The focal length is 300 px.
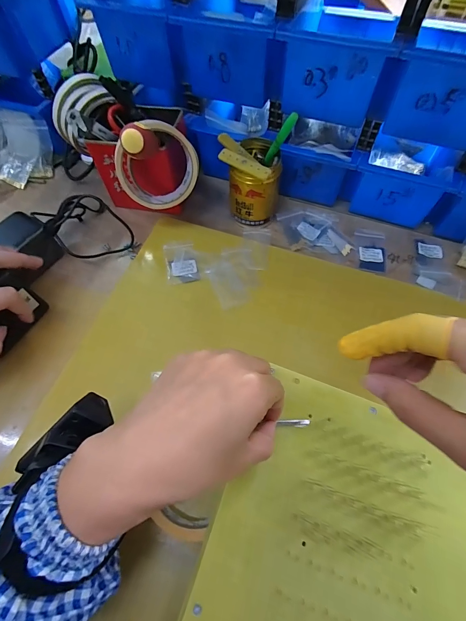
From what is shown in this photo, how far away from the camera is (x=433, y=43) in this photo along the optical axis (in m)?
0.36

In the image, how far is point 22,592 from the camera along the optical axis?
6.19 inches

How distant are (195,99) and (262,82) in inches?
4.49

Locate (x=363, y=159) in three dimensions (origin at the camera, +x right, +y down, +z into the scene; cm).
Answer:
(15.5, -18.0, 35.9)

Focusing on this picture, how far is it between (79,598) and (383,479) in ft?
0.71

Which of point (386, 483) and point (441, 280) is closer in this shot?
point (386, 483)

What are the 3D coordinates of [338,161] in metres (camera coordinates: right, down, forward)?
(0.125, -0.177, 0.358)

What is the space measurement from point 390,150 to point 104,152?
0.42 metres

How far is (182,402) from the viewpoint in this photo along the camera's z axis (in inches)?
6.67

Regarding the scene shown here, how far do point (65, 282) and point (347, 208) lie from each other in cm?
39.2

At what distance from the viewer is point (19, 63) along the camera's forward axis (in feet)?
1.31

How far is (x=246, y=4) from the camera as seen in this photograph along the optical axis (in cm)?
39.9

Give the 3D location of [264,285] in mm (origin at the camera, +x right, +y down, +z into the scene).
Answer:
(38, -30, 363)

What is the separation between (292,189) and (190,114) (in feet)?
0.55

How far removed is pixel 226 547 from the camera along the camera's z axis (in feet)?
0.67

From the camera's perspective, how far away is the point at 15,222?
367 mm

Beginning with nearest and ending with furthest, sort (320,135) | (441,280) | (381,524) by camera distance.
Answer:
(381,524) < (441,280) < (320,135)

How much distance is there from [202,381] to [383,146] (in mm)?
483

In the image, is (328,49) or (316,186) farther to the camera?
(316,186)

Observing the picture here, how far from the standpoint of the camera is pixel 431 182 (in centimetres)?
34.6

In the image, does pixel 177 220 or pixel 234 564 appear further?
pixel 177 220

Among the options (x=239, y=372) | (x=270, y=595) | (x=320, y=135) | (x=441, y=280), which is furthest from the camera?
(x=320, y=135)

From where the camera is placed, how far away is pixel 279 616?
19.1cm
